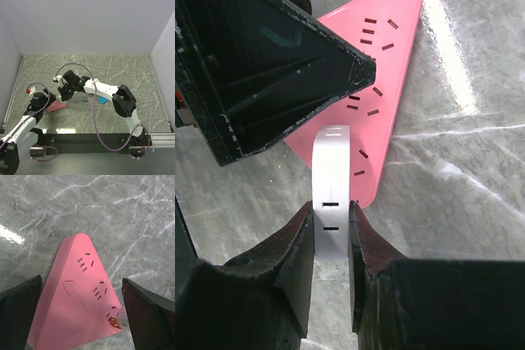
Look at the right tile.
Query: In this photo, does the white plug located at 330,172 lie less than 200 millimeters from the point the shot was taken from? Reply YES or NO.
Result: YES.
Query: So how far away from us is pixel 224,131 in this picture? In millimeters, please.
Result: 101 millimeters.
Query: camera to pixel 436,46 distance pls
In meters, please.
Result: Somewhere near 0.202 meters.
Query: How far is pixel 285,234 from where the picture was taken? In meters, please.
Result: I'd say 0.098 meters.
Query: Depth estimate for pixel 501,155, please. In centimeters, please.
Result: About 20.0 centimeters.
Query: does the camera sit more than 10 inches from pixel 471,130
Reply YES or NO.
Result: NO.
